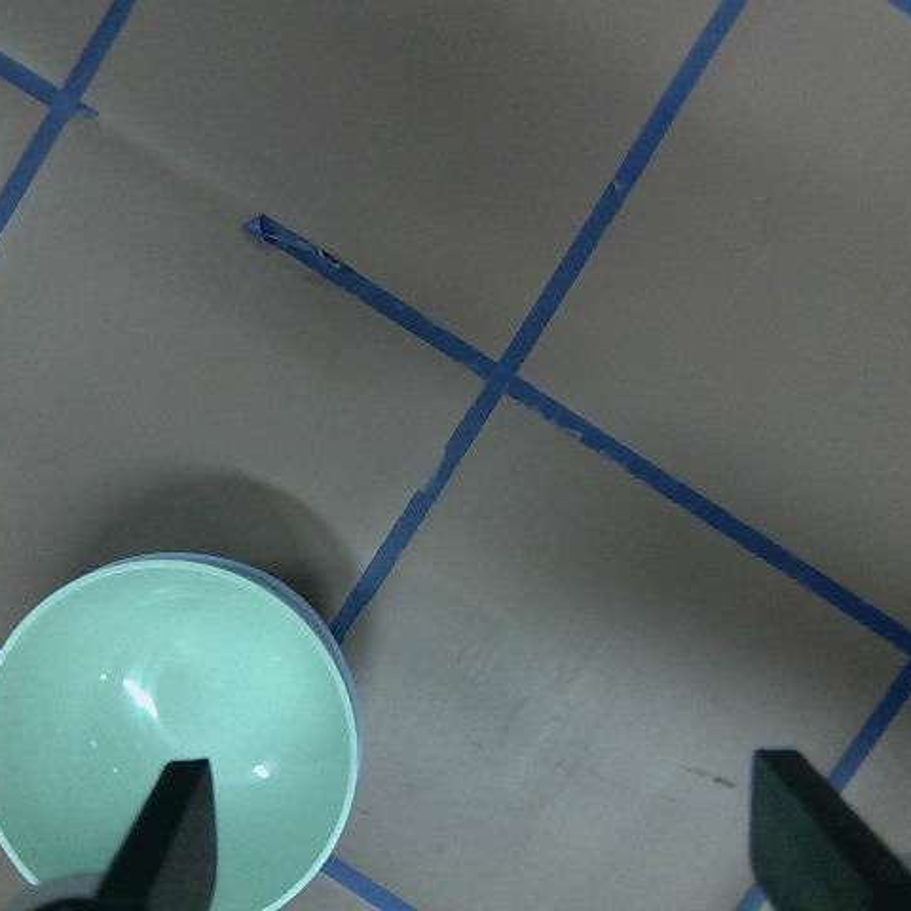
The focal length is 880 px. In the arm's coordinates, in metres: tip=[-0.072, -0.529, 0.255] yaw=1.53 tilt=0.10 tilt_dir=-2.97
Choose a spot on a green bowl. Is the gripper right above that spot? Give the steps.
Green bowl: pixel (167, 655)
Spot straight below the gripper: (450, 572)
Offset right in the image ≈ -0.133 m
Offset up in the image ≈ -0.034 m
Image right, in the arm's axes = (cos(yaw), sin(yaw)) = (cos(1.53), sin(1.53)) = (0.041, 0.999)
Image up, in the arm's axes = (-sin(yaw), cos(yaw)) = (-0.999, 0.041)
Move = offset right · image right + offset up · image up = -0.133 · (0.041, 0.999) + (-0.034) · (-0.999, 0.041) = (0.029, -0.134) m
Target = tip + move = (-0.072, -0.529) + (0.029, -0.134) = (-0.043, -0.663) m
Length of the move = √(0.029² + (-0.134)²) = 0.137 m
Lined up (within 0.02 m)? 0.137 ≥ 0.02, so no
